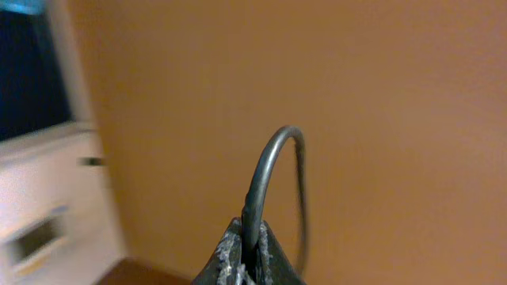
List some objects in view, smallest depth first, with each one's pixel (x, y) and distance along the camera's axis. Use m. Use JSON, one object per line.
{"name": "white cabinet", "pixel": [32, 184], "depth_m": 0.496}
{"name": "dark window", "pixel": [33, 97], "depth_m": 0.520}

